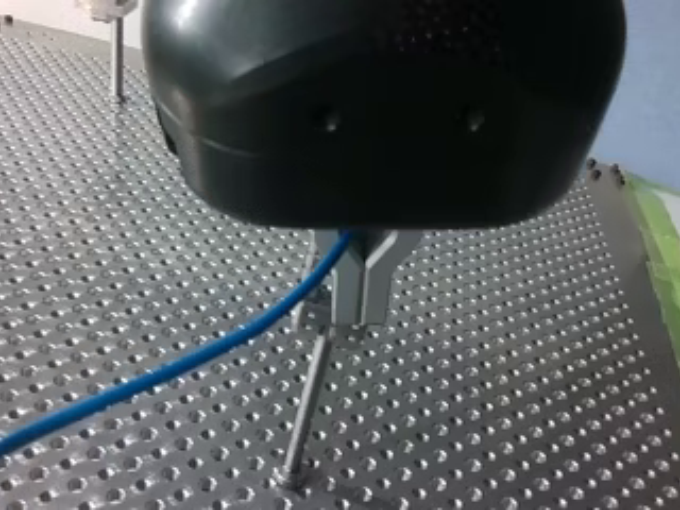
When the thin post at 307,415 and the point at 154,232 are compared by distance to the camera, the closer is the thin post at 307,415.
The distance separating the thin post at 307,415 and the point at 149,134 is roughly 41.1 centimetres.
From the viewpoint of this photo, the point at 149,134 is 63.1 centimetres away.
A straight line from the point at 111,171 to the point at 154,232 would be 10.0 centimetres long.
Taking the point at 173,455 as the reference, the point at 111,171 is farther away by 22.5 centimetres.
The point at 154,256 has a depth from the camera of 47.4 centimetres.
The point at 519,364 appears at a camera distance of 45.7 centimetres.
